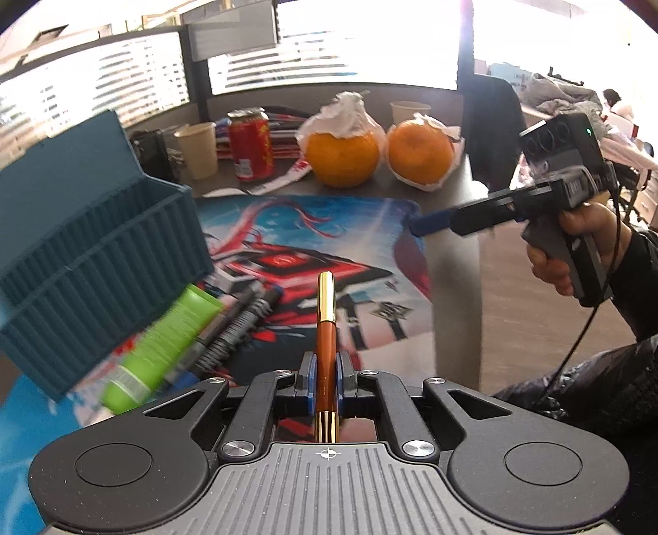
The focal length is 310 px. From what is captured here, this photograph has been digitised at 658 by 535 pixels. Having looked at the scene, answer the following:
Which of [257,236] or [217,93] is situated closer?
[257,236]

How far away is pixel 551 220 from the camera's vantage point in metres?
0.205

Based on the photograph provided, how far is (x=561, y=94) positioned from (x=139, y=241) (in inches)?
90.07

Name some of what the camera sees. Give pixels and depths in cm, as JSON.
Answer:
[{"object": "green tube", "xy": [164, 341], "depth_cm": 21.3}, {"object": "printed desk mat", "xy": [312, 230], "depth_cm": 34.7}, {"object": "paper cup", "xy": [197, 150], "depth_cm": 47.3}, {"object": "open teal container box", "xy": [95, 255], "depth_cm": 18.5}, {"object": "red can", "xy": [251, 144], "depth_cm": 42.0}]

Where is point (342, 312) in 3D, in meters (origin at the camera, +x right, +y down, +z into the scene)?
(0.010, 0.024, 0.252)

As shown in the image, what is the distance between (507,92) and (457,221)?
1505 mm

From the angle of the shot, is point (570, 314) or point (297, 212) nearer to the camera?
point (297, 212)

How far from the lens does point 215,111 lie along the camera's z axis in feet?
2.189

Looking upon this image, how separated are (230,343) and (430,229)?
0.201 metres

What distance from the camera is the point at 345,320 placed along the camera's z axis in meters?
0.246

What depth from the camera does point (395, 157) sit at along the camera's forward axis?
0.384m

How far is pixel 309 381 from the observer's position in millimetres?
108

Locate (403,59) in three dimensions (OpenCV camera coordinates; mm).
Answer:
(144, -438, 471)

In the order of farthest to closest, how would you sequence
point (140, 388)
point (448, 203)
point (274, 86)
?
point (274, 86), point (448, 203), point (140, 388)

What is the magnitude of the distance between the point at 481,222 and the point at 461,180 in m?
0.331

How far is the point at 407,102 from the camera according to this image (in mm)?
518

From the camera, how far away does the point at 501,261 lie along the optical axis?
1.411 metres

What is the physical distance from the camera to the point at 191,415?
0.225ft
